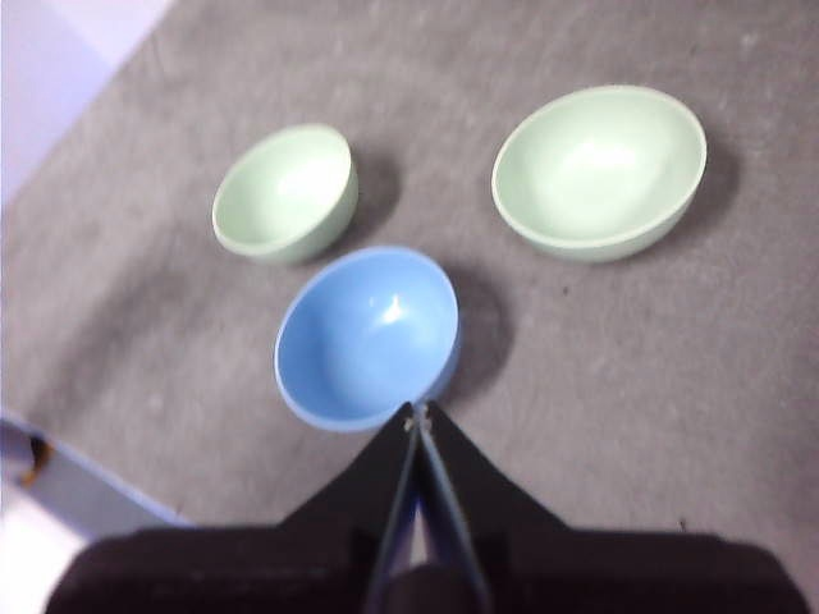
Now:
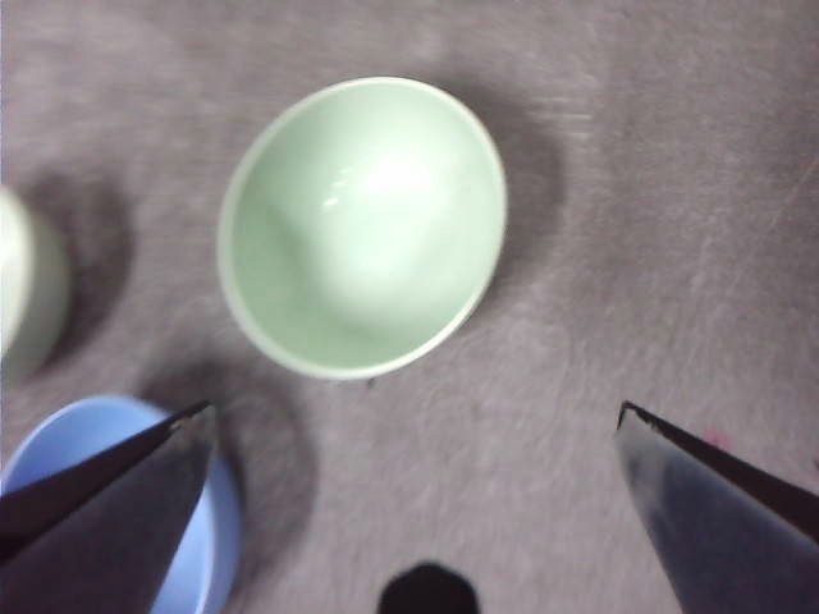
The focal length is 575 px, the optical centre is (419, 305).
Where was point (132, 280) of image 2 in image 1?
[393, 215]
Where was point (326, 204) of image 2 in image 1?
[556, 175]
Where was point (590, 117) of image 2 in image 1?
[763, 144]
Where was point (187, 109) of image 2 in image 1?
[458, 119]
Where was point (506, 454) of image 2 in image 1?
[669, 345]
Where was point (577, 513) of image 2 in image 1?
[723, 387]
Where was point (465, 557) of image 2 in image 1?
[625, 409]
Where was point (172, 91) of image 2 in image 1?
[449, 108]
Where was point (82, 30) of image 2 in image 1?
[390, 69]
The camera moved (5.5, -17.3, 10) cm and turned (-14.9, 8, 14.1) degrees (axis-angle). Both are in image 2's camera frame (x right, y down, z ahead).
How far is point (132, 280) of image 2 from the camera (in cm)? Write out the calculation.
Same point in image 1: (393, 215)
Lens distortion: small
Corrected for the turn = (393, 215) rotated by (14.9, -8, -14.1) degrees = (264, 70)
Parallax in y = 70 − 280 = -210 px
Pixels from centre = 70 − 305 = -235 px
Depth = (focal length × move down − pixels from centre × move ahead) / parallax = (575 × (-17.3) − (-235) × 10) / (-210) = (-9947.5 − (-2350)) / (-210) = -7597.5 / (-210) = 36.2 cm
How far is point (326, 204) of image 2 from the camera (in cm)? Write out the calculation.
Same point in image 1: (556, 175)
Lens distortion: small
Corrected for the turn = (556, 175) rotated by (14.9, -8, -14.1) degrees = (426, -13)
Parallax in y = -13 − 204 = -217 px
Pixels from centre = -13 − 305 = -318 px
Depth = (focal length × move down − pixels from centre × move ahead) / parallax = (575 × (-17.3) − (-318) × 10) / (-217) = (-9947.5 − (-3180)) / (-217) = -6767.5 / (-217) = 31.2 cm
